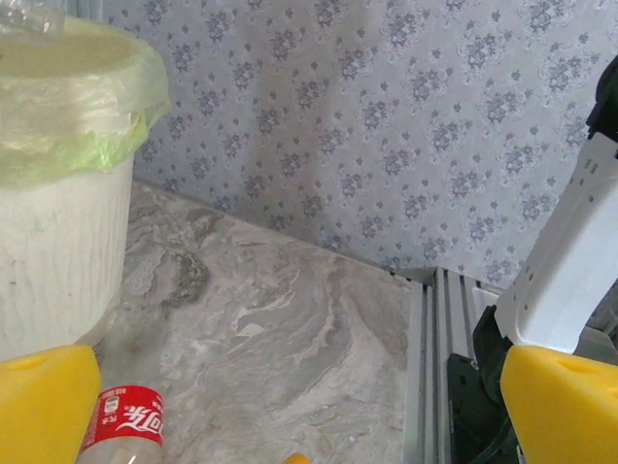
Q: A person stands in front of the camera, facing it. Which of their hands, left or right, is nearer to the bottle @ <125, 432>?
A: right
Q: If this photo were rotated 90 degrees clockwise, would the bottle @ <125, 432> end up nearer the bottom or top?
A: top
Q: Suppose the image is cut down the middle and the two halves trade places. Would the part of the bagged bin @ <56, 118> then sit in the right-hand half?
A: yes
